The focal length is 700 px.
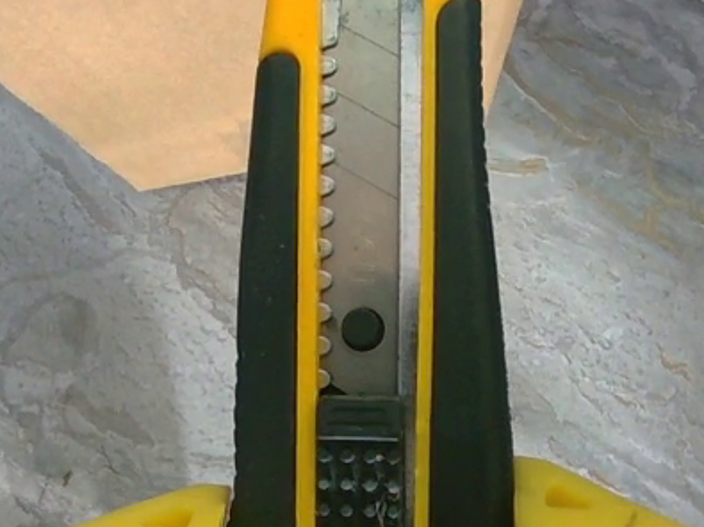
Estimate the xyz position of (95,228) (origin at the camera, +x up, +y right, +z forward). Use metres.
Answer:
(0.013, -0.098, 0.263)

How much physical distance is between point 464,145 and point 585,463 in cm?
18.9

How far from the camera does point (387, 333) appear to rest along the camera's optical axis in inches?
3.46

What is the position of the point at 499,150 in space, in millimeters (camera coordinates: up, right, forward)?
(43, 56, 262)

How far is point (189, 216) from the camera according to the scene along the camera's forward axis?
0.26 metres

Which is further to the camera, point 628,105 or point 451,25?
point 628,105

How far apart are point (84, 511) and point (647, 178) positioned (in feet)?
0.78

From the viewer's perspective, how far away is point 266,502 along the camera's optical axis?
7.9 cm

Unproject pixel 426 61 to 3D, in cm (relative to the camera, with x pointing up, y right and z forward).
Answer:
(2.6, 1.0, 8.8)

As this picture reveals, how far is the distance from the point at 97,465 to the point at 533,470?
0.20m

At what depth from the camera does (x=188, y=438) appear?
24.8 cm

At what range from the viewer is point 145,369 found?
0.829ft

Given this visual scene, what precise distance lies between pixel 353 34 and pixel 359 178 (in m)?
0.02

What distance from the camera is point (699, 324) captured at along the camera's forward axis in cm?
24.8

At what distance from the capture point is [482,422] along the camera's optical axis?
0.08 m

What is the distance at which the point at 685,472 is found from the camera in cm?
23.9

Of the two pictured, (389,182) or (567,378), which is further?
(567,378)

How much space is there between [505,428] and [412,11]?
0.184 feet

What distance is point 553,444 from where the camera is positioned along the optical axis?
242 mm

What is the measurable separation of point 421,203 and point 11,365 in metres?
0.22
